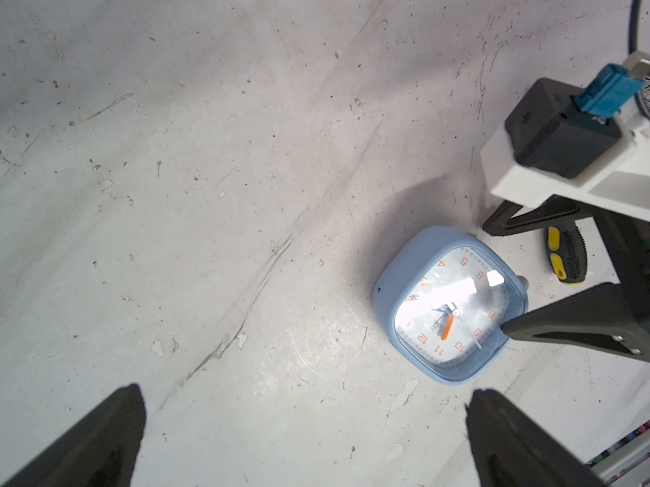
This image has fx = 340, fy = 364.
[INFO] depth reading for the alarm near (448, 290): 0.239 metres.
[INFO] the alarm near (448, 290) sideways correction: Right 0.096 metres.
